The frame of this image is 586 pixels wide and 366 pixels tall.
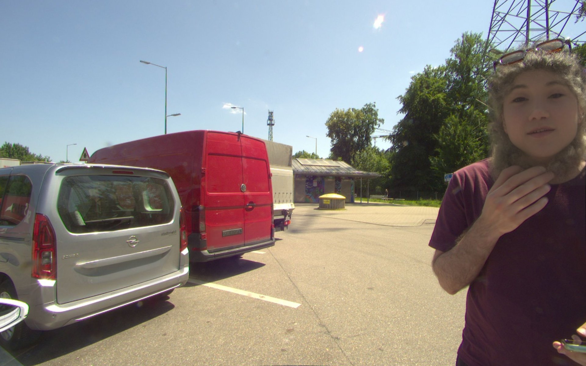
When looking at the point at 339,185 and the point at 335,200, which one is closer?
the point at 335,200

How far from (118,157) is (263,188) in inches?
134

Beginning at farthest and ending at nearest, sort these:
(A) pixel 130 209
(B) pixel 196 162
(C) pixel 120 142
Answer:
(C) pixel 120 142 → (B) pixel 196 162 → (A) pixel 130 209

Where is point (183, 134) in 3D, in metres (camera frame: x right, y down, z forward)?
(-1.94, -0.92, 5.28)

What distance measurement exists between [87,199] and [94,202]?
329mm

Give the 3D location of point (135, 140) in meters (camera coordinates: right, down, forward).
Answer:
(-3.31, -0.96, 6.28)

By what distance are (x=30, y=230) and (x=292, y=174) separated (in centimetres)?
732

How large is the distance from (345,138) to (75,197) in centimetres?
6392

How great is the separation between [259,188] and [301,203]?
2060cm

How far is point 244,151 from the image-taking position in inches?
221

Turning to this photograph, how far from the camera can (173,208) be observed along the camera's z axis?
3.83 m

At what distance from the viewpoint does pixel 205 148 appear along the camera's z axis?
4.97m

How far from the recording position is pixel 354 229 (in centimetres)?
1165

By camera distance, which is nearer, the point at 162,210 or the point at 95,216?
the point at 95,216

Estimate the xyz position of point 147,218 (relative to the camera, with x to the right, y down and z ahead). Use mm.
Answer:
(-1775, 345, 3642)

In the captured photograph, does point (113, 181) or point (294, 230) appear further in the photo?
point (294, 230)

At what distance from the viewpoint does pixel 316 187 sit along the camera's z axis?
97.2 ft

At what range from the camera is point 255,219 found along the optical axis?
18.9 feet

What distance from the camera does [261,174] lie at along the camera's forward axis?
5995 mm

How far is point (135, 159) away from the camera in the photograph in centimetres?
615

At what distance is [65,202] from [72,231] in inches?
11.0

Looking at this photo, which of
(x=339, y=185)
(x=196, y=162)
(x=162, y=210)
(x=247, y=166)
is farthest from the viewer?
(x=339, y=185)

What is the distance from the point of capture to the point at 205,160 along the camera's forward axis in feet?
16.3
